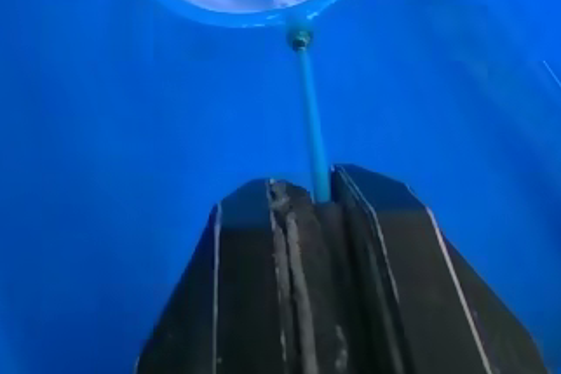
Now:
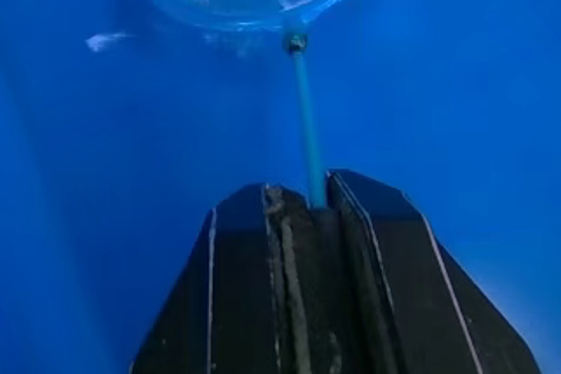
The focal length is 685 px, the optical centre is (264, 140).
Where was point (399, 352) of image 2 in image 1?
on the gripper
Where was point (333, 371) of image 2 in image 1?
on the gripper
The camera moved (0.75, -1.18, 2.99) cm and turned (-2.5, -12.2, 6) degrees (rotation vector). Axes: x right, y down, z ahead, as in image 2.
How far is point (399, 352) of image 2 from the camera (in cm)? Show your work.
Match in image 1: it moves with the camera, so can't triangulate
Depth ~ 5.9 cm
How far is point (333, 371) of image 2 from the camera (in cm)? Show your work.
Match in image 1: it moves with the camera, so can't triangulate
Depth ~ 6.1 cm
